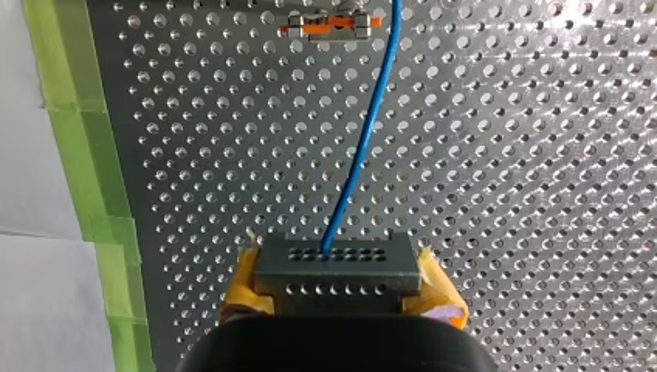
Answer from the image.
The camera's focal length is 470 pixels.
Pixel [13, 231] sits 428 millimeters from the camera.
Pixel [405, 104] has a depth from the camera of 355 millimeters.
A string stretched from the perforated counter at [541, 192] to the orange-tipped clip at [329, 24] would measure 259 millimeters.
